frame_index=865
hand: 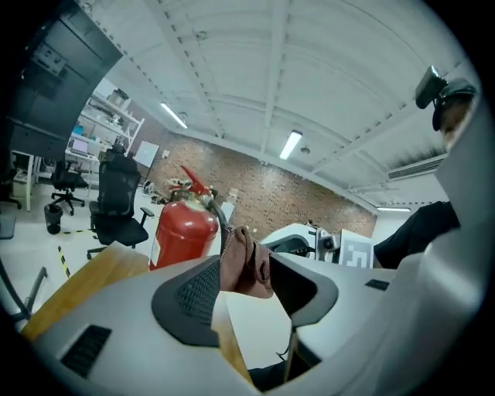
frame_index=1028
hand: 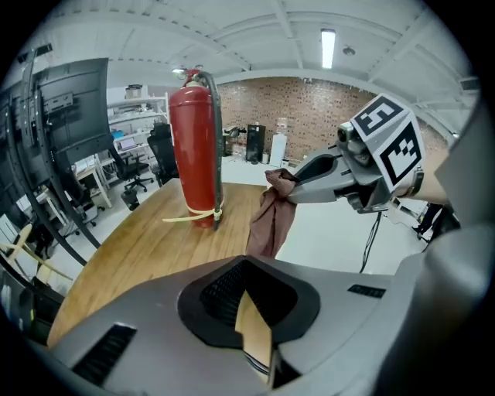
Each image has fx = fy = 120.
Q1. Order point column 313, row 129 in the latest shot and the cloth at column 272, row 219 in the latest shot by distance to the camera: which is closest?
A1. The cloth at column 272, row 219 in the latest shot

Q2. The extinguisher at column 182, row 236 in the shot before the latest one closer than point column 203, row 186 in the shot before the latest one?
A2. Yes

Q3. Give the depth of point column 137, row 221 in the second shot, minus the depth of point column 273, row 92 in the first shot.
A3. -1.05 metres

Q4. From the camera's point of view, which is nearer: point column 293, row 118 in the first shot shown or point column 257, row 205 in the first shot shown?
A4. Point column 293, row 118 in the first shot shown

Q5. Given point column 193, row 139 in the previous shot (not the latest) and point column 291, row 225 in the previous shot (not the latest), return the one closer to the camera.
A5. Point column 291, row 225 in the previous shot (not the latest)

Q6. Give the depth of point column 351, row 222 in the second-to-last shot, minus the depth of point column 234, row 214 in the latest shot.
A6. 2.83 metres

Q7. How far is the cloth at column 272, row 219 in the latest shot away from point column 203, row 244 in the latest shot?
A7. Approximately 0.25 metres

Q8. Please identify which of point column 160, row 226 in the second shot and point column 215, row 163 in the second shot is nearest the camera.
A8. Point column 215, row 163 in the second shot

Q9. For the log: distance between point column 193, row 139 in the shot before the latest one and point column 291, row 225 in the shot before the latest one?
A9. Approximately 4.39 metres

